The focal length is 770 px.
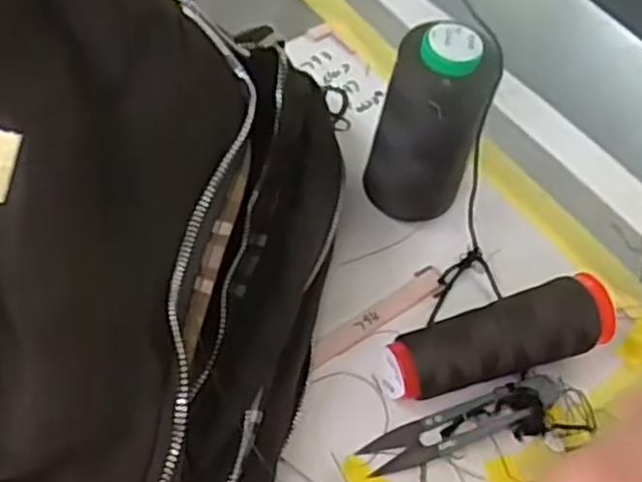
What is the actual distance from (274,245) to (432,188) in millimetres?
112

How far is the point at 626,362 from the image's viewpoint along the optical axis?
413 mm

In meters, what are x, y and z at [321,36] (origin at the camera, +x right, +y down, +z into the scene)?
(0.000, -0.139, 0.538)

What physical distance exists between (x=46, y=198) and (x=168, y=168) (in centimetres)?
6.1

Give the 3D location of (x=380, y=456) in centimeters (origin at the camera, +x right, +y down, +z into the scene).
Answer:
(2.9, 10.5, 37.0)

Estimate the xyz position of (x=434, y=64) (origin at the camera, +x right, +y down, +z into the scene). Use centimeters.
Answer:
(5.3, -8.3, 37.1)

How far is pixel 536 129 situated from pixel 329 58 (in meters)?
0.14

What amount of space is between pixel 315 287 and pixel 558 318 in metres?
0.12

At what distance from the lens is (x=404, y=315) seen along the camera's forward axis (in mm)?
419

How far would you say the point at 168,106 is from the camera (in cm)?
32.1

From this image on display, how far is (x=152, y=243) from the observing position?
1.007 feet

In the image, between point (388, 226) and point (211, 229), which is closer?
point (211, 229)

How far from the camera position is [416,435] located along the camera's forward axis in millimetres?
377

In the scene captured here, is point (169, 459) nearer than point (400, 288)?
Yes

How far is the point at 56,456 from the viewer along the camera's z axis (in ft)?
0.76

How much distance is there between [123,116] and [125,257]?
5.6cm

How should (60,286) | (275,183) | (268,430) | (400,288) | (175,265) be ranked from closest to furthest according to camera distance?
(60,286)
(175,265)
(268,430)
(275,183)
(400,288)

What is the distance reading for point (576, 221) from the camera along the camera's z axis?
46.4 cm

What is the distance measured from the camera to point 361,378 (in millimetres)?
394

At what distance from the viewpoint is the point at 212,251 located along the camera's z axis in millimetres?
323

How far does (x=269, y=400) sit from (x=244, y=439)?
2.4cm

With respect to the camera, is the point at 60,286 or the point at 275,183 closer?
the point at 60,286

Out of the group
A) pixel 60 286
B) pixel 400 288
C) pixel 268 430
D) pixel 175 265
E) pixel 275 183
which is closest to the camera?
pixel 60 286
